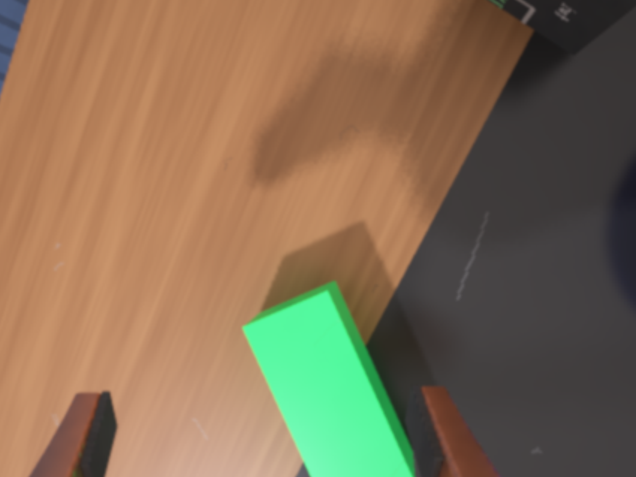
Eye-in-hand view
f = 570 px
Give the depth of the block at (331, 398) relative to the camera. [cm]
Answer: about 18.8 centimetres
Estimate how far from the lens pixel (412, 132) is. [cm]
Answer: about 20.6 centimetres
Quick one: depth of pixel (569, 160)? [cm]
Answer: about 20.1 centimetres
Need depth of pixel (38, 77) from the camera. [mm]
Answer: about 222 millimetres
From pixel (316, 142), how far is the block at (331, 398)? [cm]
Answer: about 9.0 centimetres
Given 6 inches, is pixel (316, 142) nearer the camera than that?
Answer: no
